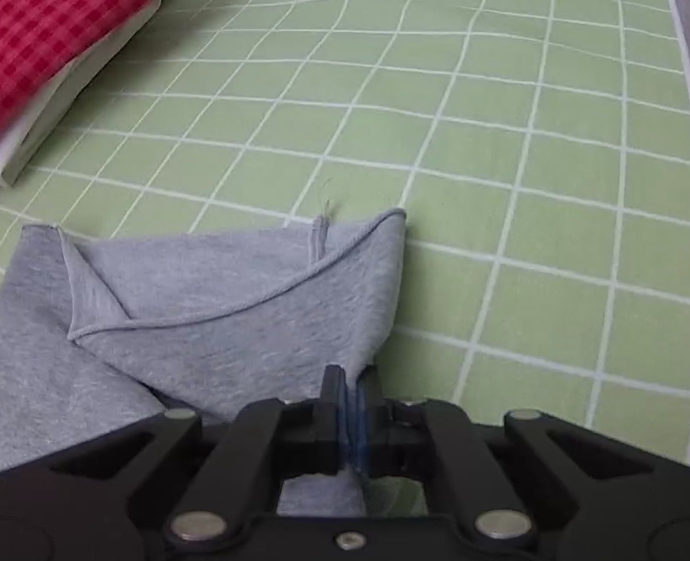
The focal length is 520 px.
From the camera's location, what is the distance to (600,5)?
0.262 meters

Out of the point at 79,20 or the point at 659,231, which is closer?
the point at 659,231

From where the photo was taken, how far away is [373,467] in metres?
0.095

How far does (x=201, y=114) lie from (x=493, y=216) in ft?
0.594

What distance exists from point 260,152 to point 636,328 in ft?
0.618

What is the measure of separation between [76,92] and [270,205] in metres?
0.209

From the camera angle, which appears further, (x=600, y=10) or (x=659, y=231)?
(x=600, y=10)

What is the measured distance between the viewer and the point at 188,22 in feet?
1.197

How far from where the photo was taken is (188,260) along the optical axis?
0.201 metres

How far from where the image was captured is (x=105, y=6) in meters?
0.281

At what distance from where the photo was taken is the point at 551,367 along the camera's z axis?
0.162 meters

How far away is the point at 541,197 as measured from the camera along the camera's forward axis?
0.651 ft

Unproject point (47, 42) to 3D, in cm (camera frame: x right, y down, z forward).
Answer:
(-19.0, -14.7, 26.6)

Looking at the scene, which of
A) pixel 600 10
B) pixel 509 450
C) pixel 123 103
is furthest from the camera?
pixel 123 103

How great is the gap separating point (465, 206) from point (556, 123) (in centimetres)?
6.5

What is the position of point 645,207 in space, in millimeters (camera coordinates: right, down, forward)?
(121, -28, 184)

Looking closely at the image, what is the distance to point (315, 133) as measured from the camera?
250 millimetres
